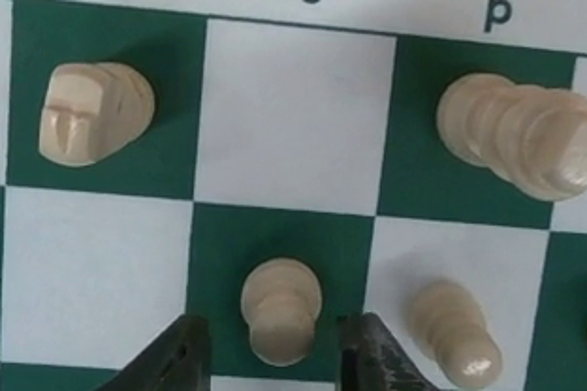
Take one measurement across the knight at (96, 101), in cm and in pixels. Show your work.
Actual size ≈ 1.6 cm
Opposite edges: (96, 62), (96, 162)
Size in the image = 162 − 62 = 100 px
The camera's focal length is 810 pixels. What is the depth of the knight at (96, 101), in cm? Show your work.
Depth = focal length × actual size / size in the image = 810 × 1.6 / 100 = 13.0 cm
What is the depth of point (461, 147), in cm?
15.5
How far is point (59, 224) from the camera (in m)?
0.161
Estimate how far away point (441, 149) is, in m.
0.164
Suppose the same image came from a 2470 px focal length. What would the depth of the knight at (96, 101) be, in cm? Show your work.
Depth = focal length × actual size / size in the image = 2470 × 1.6 / 100 = 39.5 cm
